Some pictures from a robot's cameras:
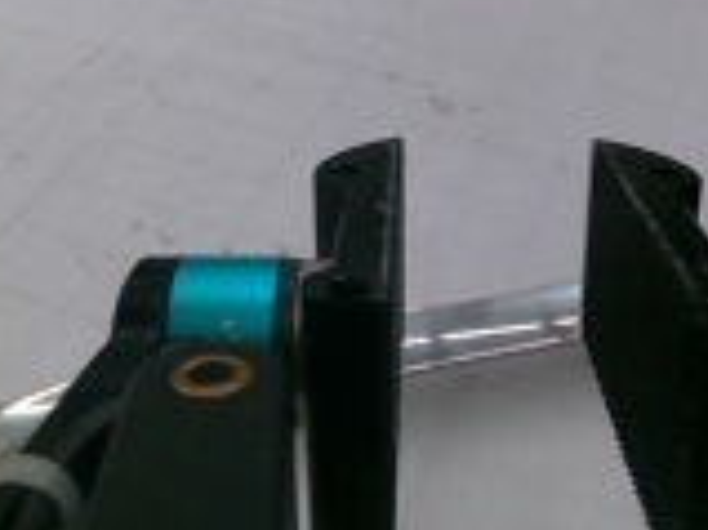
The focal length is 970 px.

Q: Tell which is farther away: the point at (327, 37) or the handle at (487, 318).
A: The point at (327, 37)
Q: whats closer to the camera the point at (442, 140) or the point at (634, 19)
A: The point at (442, 140)
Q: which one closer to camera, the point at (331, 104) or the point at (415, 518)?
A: The point at (415, 518)
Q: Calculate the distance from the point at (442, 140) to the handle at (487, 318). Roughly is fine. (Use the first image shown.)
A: About 73 millimetres
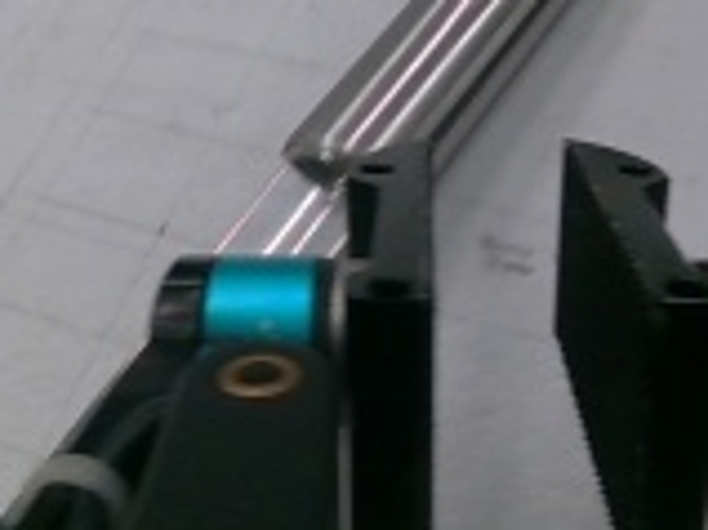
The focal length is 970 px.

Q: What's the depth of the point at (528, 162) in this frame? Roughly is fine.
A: About 159 millimetres
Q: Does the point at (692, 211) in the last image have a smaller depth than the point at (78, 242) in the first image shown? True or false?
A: True
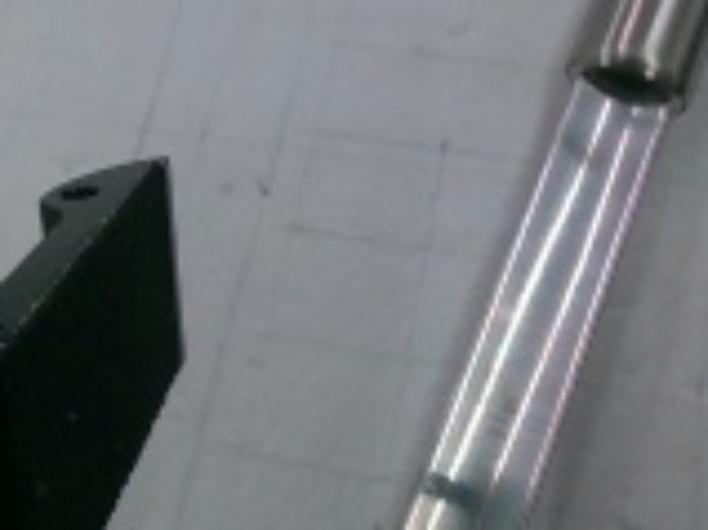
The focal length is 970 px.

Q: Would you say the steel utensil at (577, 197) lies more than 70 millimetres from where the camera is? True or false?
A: True
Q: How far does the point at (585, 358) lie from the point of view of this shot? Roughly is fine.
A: About 158 millimetres
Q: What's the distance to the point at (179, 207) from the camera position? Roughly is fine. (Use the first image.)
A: About 260 millimetres
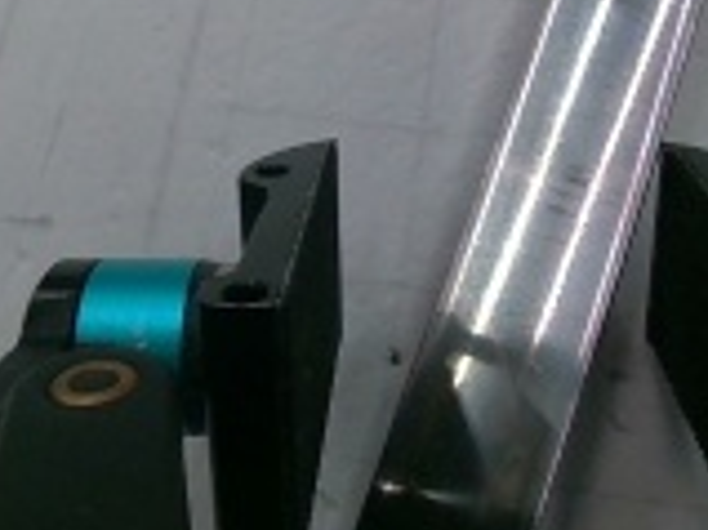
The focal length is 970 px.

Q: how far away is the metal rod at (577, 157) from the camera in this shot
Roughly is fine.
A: About 106 millimetres
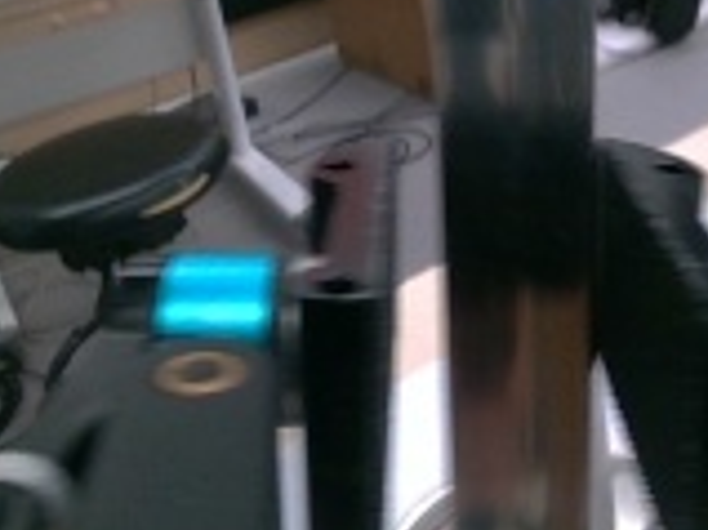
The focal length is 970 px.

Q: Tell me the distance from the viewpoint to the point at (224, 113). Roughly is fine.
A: About 2008 millimetres
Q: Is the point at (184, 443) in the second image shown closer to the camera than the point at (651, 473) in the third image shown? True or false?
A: True
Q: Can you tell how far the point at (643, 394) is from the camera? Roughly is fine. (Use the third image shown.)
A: About 155 millimetres
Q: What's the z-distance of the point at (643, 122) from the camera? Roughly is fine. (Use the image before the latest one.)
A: About 115 millimetres
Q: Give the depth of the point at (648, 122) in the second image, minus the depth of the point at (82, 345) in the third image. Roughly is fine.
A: 80 millimetres
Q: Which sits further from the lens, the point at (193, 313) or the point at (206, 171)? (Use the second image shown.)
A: The point at (206, 171)
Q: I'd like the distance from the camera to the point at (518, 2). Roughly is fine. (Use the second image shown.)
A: About 161 millimetres
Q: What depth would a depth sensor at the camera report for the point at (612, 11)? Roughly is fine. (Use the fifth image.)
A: About 2540 millimetres
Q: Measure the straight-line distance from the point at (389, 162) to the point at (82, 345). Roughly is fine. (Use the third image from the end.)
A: About 102 millimetres
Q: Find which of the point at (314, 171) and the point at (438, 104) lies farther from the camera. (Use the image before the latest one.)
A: The point at (438, 104)
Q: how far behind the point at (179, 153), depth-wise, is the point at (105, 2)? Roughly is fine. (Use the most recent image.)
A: About 793 millimetres
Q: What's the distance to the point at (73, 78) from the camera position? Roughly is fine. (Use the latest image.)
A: About 1923 millimetres
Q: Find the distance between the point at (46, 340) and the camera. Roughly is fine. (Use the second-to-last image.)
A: About 78 millimetres
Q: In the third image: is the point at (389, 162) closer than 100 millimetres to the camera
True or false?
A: False
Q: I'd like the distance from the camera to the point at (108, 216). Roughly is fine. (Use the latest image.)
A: About 1139 millimetres
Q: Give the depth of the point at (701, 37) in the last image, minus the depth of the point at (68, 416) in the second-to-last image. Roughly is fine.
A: 2407 millimetres
